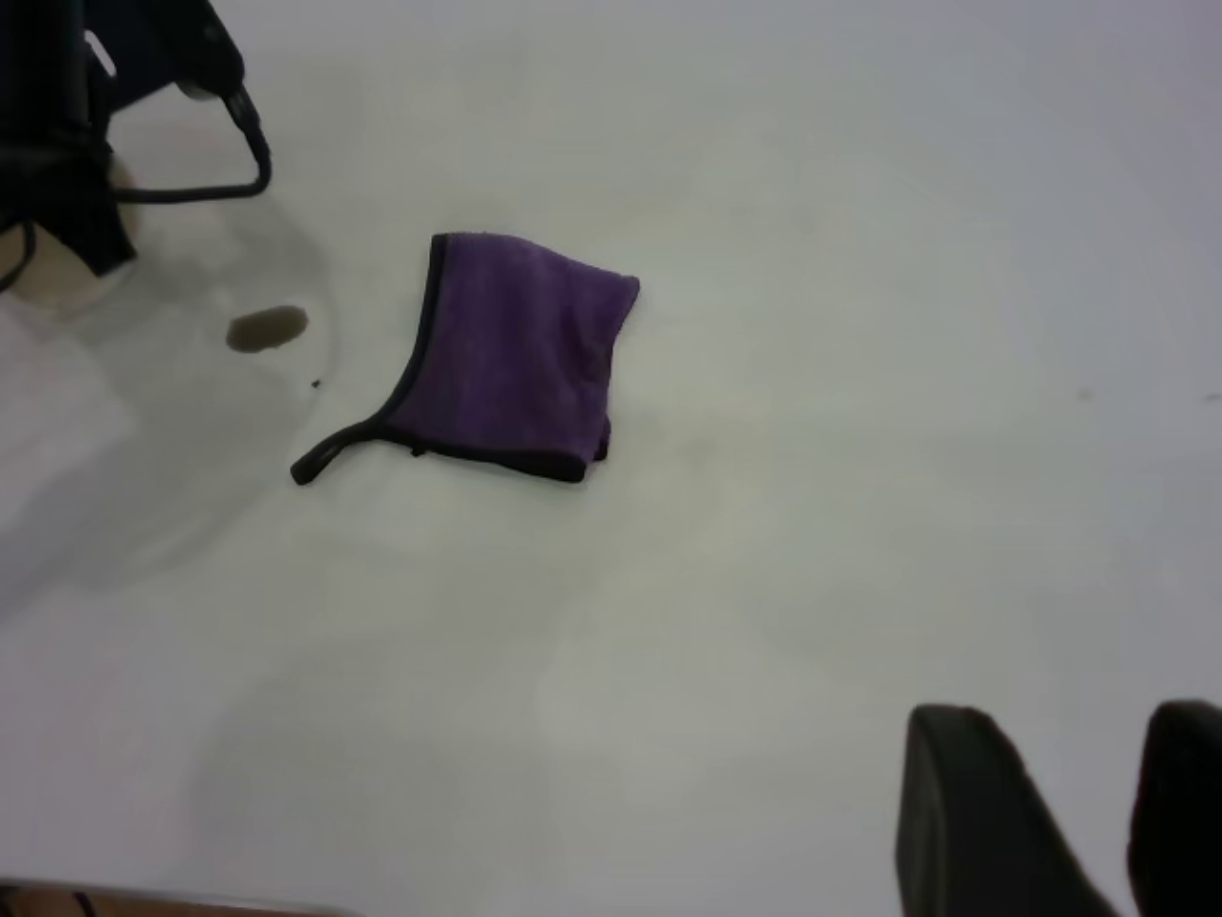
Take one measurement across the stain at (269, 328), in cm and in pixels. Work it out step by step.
Real size ≈ 4.3 cm
Endpoints: (225, 340), (308, 318)
Apparent size = √((308 - 225)² + (340 - 318)²) = 86 px
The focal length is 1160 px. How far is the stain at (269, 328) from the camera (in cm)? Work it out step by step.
Distance = focal length × real size / apparent size = 1160 × 4.3 / 86 = 58.0 cm
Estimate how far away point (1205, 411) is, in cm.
54.3
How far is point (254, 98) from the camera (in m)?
0.68
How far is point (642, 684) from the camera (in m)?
0.49
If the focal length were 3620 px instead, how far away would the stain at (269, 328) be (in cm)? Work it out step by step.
Distance = focal length × real size / apparent size = 3620 × 4.3 / 86 = 181.0 cm
